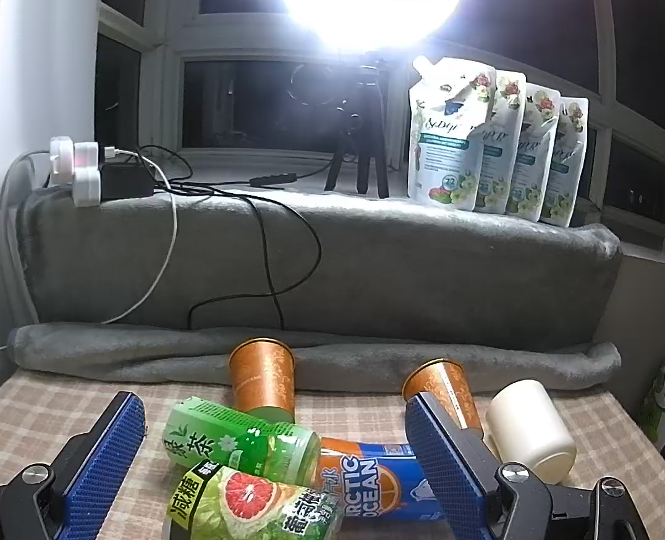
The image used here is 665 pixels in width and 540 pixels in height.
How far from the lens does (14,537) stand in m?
0.038

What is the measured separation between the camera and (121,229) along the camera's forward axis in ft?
1.230

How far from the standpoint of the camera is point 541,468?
0.264 metres

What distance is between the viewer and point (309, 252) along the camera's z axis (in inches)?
15.95

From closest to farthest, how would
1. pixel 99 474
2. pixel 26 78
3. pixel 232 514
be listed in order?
1. pixel 99 474
2. pixel 232 514
3. pixel 26 78

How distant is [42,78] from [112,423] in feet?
1.964

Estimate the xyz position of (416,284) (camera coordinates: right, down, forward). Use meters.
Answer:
(0.097, 0.016, 0.433)

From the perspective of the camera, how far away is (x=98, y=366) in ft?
1.188

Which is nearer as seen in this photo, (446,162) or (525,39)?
(446,162)

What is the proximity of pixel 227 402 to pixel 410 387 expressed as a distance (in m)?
0.193

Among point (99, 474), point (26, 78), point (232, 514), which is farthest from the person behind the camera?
point (26, 78)

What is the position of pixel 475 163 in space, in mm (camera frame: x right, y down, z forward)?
(209, -153, 506)

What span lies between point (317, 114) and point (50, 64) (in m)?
0.813

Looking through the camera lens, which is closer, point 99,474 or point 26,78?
point 99,474

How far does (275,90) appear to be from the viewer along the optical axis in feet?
3.498

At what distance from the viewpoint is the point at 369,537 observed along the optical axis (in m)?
0.244

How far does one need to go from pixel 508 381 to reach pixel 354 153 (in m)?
0.348

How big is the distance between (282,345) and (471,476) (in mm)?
322

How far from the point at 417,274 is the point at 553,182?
33.3 centimetres

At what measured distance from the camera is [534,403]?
0.315 meters

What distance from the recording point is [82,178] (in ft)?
1.111

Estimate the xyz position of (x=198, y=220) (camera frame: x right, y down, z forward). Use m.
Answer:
(-0.141, -0.055, 0.383)
